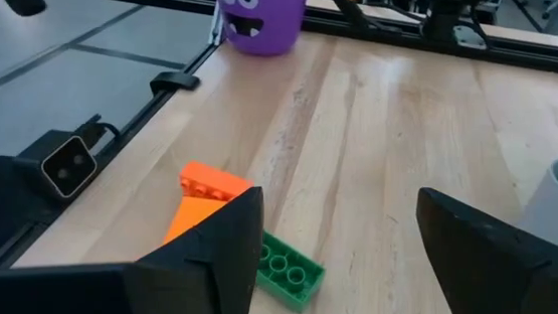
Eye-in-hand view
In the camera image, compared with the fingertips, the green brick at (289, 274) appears lower.
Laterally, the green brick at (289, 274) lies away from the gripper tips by 0.03 meters to the left.
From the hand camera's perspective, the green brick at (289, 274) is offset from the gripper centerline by 0.11 meters down.
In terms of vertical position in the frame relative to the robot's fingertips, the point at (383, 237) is further down.
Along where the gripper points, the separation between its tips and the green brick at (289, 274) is 0.09 meters.
